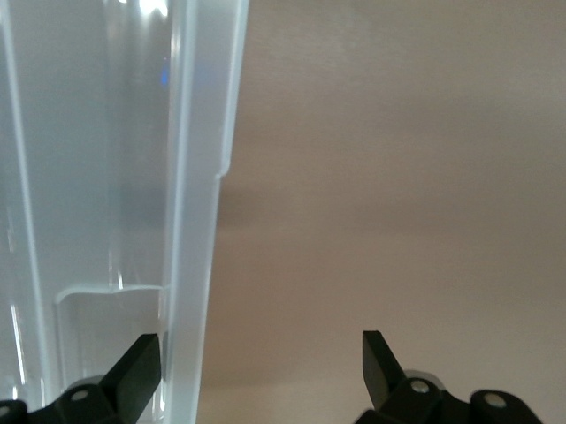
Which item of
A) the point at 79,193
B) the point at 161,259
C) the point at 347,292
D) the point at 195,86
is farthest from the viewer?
the point at 347,292

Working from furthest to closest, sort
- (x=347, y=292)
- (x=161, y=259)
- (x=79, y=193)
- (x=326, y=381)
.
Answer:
(x=326, y=381), (x=347, y=292), (x=161, y=259), (x=79, y=193)

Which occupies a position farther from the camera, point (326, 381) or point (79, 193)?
point (326, 381)

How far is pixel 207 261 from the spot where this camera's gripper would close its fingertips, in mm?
146

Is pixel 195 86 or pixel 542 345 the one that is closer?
pixel 195 86

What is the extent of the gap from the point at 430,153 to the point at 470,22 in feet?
0.369

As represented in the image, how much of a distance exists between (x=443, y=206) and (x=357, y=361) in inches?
8.59

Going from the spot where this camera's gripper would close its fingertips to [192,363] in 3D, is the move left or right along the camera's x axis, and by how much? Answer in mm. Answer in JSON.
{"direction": "left", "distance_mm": 60}

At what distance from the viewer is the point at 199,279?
0.279 meters

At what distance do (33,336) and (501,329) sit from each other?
54.1 cm

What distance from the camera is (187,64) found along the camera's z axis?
0.749 feet

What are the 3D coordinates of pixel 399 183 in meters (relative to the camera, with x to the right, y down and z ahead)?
(0.111, -0.029, 0.334)

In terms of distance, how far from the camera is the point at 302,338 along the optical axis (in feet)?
1.281

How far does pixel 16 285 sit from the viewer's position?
0.285 meters

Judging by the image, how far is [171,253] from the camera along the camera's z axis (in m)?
0.305

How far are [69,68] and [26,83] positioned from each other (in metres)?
0.031

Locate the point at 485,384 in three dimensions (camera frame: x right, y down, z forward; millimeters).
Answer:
(297, 254, 501)

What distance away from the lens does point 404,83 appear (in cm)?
29.4

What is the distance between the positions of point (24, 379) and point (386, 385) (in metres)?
0.354

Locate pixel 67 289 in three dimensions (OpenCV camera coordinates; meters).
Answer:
(-0.190, 0.066, 0.296)

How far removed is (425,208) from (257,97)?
0.669ft

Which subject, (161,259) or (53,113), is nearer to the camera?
(53,113)

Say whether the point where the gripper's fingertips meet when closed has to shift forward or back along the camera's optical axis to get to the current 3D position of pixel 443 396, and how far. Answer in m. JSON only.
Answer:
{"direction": "back", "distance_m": 0.063}

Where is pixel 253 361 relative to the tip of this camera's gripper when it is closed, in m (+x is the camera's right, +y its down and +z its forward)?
(-0.026, 0.110, 0.226)

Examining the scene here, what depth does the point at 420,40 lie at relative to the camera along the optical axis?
0.282 metres

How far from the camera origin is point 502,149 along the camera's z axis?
343 mm

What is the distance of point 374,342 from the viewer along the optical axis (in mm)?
135
